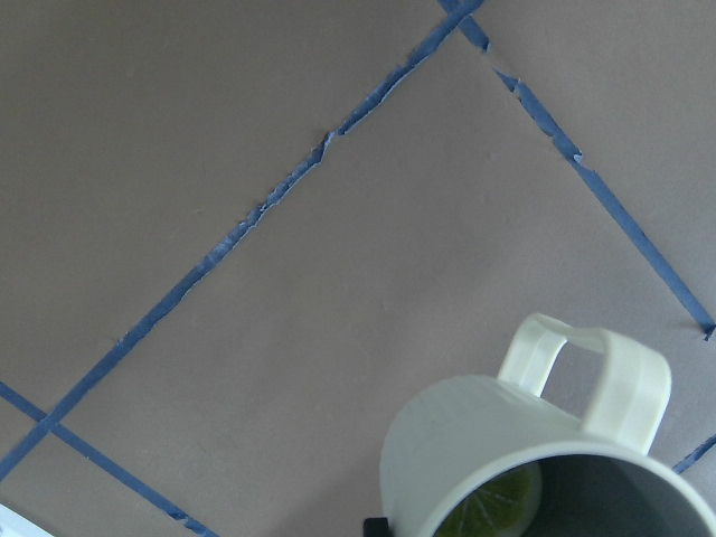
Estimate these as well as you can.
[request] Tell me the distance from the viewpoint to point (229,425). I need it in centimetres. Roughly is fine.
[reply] around 38 cm
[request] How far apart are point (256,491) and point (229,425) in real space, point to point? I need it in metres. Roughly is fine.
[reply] around 0.06 m
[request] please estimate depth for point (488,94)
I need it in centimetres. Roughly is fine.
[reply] around 33 cm
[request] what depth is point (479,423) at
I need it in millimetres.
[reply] around 204 mm
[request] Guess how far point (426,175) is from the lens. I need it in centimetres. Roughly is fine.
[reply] around 34 cm
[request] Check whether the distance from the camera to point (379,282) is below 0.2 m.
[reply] nope
